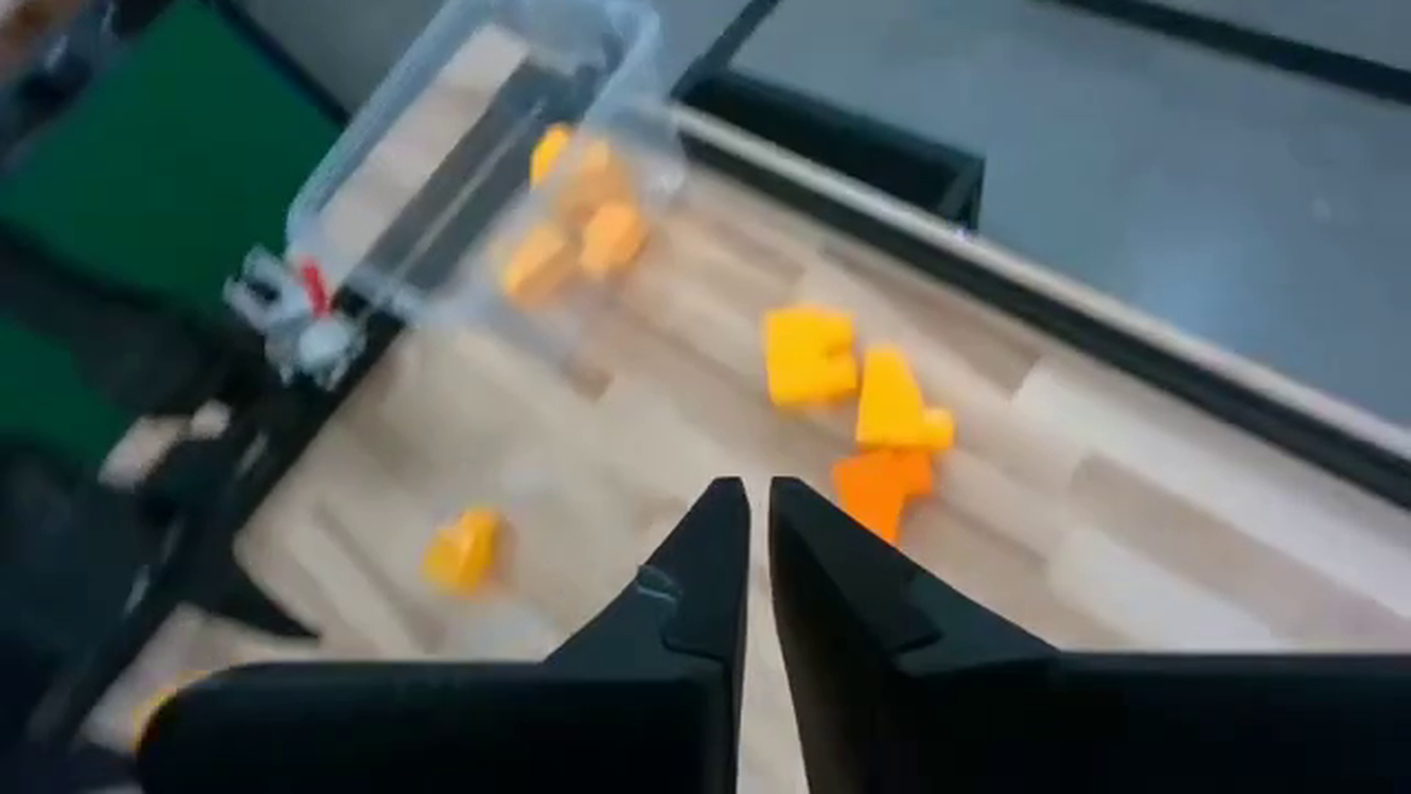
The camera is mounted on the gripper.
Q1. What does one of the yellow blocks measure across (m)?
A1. About 0.061 m across.

